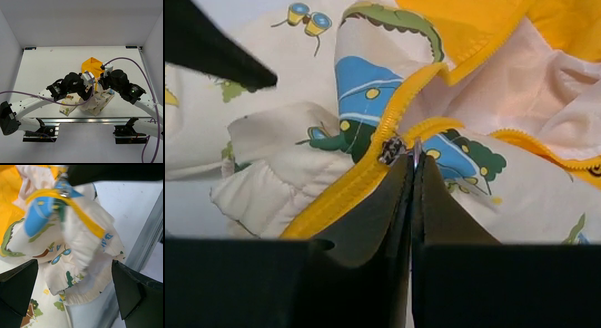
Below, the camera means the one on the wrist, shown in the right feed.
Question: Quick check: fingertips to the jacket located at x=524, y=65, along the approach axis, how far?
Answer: 19.3 centimeters.

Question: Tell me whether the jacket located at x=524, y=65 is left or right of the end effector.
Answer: Right.

